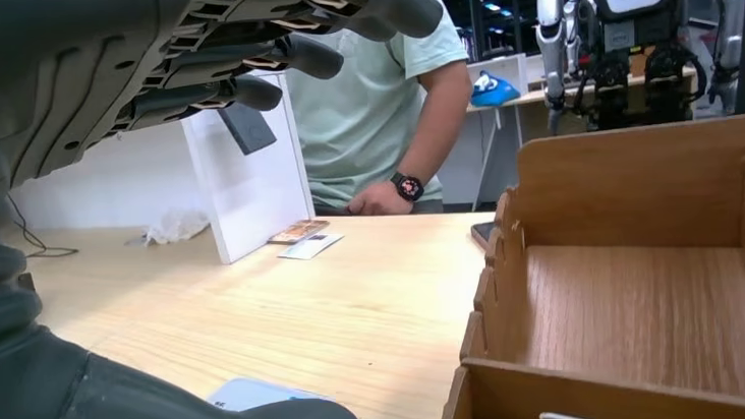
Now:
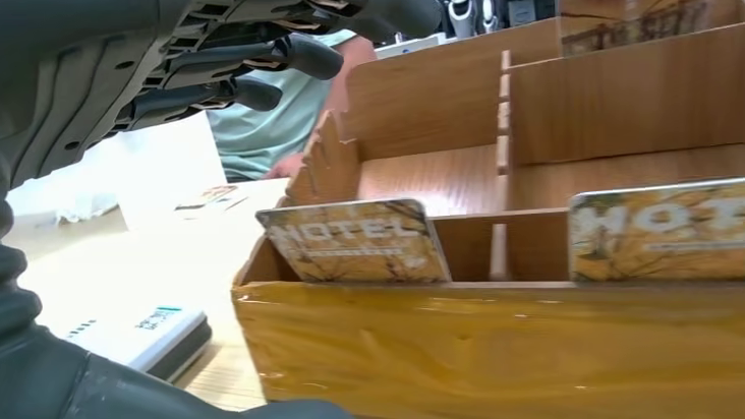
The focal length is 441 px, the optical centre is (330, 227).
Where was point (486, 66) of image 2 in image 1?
[711, 157]
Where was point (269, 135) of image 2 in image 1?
[354, 163]
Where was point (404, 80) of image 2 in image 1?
[595, 164]
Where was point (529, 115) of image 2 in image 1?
out of view
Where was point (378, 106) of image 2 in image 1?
[555, 188]
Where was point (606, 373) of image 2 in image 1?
out of view
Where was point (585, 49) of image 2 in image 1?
out of view
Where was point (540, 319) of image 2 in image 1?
out of view
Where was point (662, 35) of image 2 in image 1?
out of view
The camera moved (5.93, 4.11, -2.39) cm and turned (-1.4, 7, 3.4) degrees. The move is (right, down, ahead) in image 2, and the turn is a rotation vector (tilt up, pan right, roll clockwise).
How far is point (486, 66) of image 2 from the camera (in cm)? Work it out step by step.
Match in image 1: (711, 157)
Lens distortion: small
With the camera's turn undone = (711, 157) rotated by (1.4, -7, -3.4) degrees = (622, 134)
Disparity in x = 622 - 486 = 136 px
Pixels from centre = 622 - 330 = 292 px
Depth = (focal length * move right - pixels from centre * move ahead) / disparity = (441 * 5.93 - 292 * (-2.39)) / 136 = (2615.13 - (-697.88)) / 136 = 3313.01 / 136 = 24.4 cm
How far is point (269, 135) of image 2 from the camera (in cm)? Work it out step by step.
Match in image 1: (354, 163)
Lens distortion: small
With the camera's turn undone = (354, 163) rotated by (1.4, -7, -3.4) degrees = (296, 152)
Disparity in x = 296 - 269 = 27 px
Pixels from centre = 296 - 330 = -34 px
Depth = (focal length * move right - pixels from centre * move ahead) / disparity = (441 * 5.93 - (-34) * (-2.39)) / 27 = (2615.13 - 81.26) / 27 = 2533.87 / 27 = 93.8 cm
